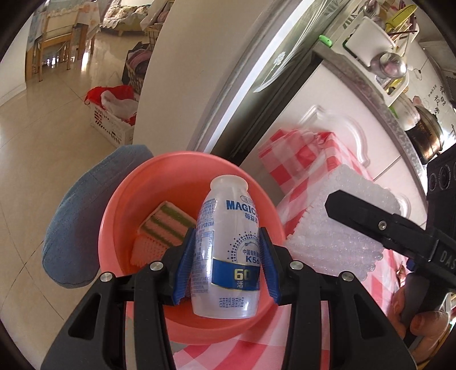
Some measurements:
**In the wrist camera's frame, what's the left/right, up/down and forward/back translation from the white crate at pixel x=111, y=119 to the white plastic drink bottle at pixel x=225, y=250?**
Right 554mm, down 356mm, back 559mm.

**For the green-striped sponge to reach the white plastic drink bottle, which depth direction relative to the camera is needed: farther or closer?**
Closer.

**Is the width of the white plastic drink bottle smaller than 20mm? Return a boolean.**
False

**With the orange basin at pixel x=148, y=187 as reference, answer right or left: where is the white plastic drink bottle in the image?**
Right.

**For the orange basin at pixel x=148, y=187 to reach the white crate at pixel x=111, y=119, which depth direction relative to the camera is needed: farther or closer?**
Farther.

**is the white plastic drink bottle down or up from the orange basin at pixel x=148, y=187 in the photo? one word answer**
Down.

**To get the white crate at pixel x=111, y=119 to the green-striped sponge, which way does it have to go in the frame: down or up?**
Down.

